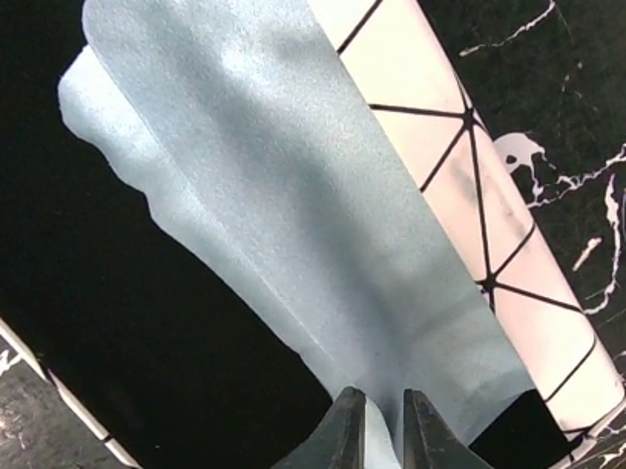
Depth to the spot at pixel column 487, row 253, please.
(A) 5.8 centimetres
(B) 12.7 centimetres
(B) 12.7 centimetres
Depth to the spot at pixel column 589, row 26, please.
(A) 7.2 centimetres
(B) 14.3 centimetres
(B) 14.3 centimetres
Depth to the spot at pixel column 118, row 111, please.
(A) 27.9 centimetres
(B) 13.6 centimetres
(B) 13.6 centimetres
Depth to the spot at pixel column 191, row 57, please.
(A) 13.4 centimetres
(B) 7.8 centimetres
(A) 13.4 centimetres
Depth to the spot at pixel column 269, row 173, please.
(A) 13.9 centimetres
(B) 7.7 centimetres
(A) 13.9 centimetres
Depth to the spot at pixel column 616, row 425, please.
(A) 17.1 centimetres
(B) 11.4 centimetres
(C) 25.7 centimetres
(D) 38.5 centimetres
(A) 17.1 centimetres
